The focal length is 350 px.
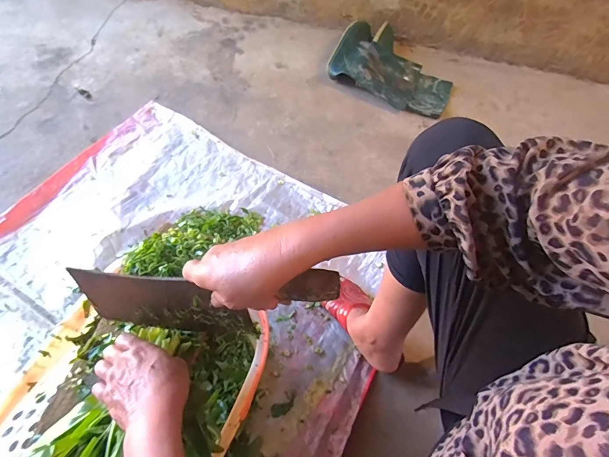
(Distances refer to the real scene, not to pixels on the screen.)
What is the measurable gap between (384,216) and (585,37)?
128.4cm

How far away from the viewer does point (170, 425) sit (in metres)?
0.332

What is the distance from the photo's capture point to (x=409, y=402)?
2.253ft

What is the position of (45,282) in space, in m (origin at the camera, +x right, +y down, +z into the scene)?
(-0.565, 0.118, 0.768)

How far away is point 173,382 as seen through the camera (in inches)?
14.83

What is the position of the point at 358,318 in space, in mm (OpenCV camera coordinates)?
(104, 173, 676)

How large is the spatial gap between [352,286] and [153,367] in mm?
466

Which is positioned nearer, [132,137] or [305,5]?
[132,137]

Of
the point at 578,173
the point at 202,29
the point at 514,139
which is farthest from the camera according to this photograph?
the point at 202,29

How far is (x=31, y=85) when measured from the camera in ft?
3.549

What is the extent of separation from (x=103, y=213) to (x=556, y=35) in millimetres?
1443

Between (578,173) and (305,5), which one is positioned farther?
(305,5)

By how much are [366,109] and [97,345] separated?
37.10 inches

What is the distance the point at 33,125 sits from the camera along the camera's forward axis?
100.3 cm

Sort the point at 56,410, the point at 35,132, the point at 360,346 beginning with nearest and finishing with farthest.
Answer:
the point at 56,410 → the point at 360,346 → the point at 35,132

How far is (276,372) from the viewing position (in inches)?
27.84

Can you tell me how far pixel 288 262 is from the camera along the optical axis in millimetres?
297

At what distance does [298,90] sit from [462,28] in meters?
0.550

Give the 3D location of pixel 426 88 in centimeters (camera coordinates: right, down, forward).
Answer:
(39.1, -44.6, 112.9)

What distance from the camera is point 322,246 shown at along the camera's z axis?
305mm

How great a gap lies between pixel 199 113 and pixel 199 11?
0.516 m

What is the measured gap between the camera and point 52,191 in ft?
2.912
